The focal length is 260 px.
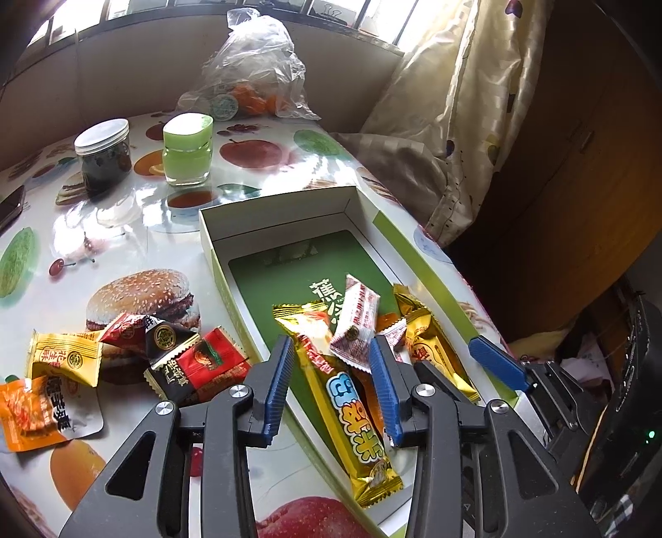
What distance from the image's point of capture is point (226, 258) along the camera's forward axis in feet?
0.59

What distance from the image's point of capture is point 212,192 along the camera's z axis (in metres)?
0.23

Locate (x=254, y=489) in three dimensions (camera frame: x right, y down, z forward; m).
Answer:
(-0.042, 0.119, 0.101)

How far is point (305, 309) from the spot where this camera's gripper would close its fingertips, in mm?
45

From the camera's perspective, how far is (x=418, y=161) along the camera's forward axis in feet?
1.73

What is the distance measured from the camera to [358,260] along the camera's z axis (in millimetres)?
222

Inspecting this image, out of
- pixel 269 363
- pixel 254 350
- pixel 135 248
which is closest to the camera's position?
pixel 269 363

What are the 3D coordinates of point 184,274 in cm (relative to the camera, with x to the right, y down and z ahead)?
(-10.7, -0.3, 16.7)

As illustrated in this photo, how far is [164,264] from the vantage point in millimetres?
165

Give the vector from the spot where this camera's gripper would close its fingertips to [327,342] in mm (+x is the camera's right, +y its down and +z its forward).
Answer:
(-1, 3, 17)

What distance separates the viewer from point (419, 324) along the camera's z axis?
162 millimetres

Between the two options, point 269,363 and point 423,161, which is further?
point 423,161

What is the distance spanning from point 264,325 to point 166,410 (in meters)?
0.10

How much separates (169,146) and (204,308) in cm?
16.2

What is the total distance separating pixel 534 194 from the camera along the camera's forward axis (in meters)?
0.57

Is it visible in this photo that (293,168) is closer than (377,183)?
Yes

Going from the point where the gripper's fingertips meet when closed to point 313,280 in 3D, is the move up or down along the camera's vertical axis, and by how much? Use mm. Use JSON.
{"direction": "up", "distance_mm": 33}

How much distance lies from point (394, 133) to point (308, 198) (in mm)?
519

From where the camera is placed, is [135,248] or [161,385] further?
[135,248]

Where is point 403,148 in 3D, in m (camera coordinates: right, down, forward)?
(0.171, -0.299, 0.516)

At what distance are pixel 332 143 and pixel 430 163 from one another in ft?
0.96

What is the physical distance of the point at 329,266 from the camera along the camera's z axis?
0.21 meters

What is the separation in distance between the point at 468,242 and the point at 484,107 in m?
0.49

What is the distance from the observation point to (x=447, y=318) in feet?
0.63

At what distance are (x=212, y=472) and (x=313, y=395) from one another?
105 millimetres

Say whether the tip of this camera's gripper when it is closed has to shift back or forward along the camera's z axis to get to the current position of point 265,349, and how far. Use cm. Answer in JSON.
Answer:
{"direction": "forward", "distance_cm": 2.1}

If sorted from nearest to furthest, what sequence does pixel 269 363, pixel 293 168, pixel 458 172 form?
pixel 269 363, pixel 293 168, pixel 458 172
